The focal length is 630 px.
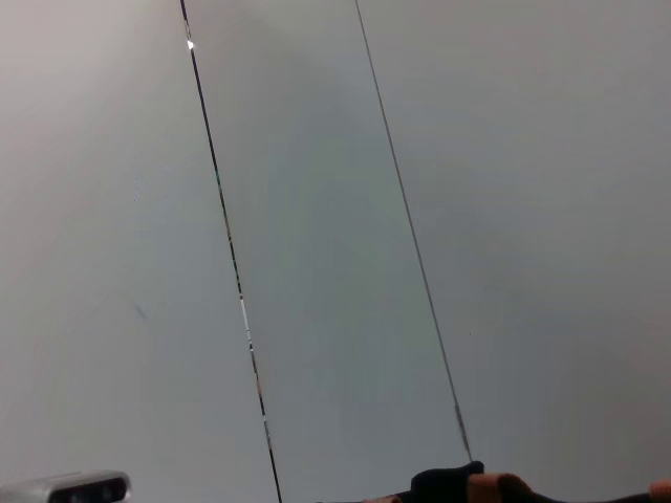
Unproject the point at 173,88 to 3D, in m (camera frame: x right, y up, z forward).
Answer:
(-0.245, 0.238, 0.925)

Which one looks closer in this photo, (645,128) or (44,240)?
(645,128)

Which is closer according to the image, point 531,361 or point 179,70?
point 531,361

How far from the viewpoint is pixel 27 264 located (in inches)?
29.50

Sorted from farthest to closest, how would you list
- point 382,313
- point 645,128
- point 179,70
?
1. point 179,70
2. point 382,313
3. point 645,128

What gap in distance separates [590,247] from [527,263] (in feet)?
0.192

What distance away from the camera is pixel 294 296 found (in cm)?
78.8

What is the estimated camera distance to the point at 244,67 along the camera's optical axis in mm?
869

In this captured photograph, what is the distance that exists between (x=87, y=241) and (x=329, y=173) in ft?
1.040

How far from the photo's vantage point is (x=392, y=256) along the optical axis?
686mm

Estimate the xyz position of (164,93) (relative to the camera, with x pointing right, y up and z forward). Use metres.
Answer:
(-0.256, 0.228, 0.915)

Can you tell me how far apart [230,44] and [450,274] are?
19.07 inches

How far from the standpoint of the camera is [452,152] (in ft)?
2.081

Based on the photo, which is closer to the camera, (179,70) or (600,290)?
(600,290)

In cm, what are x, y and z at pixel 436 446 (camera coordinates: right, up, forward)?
(9.5, -19.5, 64.2)

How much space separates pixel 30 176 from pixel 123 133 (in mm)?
138

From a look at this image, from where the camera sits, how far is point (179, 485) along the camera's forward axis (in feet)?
2.508

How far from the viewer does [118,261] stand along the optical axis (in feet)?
2.672

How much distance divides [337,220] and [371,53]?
0.191 m

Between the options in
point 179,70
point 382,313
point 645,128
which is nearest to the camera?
point 645,128

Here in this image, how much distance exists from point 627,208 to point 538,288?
0.102m

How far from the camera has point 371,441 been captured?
2.293 ft

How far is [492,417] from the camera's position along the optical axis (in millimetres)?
601
